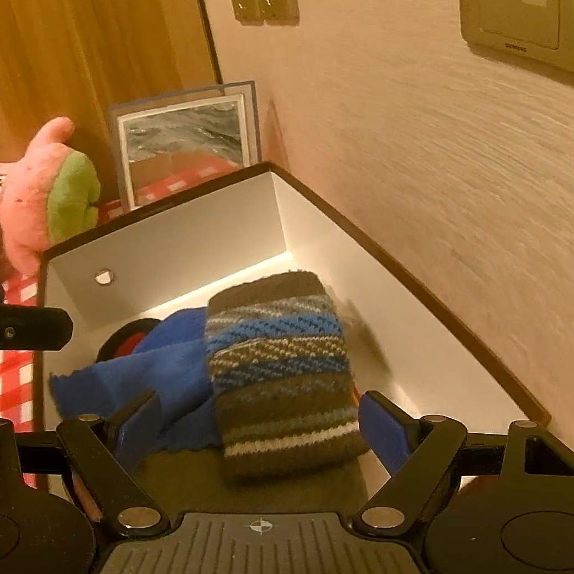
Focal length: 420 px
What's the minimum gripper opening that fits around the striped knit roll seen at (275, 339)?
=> About 8.7 cm
